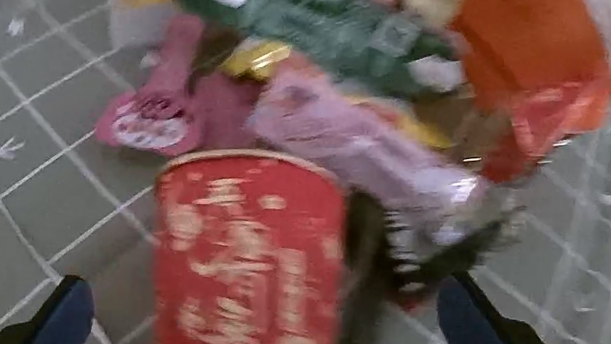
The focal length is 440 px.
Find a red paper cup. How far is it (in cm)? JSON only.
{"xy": [247, 292], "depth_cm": 11.5}
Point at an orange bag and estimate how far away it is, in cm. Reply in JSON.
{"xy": [517, 13], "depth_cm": 18.9}
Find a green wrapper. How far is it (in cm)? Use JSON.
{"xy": [318, 21], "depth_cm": 19.5}
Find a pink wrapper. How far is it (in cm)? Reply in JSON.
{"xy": [361, 142], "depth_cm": 17.9}
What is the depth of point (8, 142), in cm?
19.8
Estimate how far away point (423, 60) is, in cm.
19.9
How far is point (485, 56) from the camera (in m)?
0.217
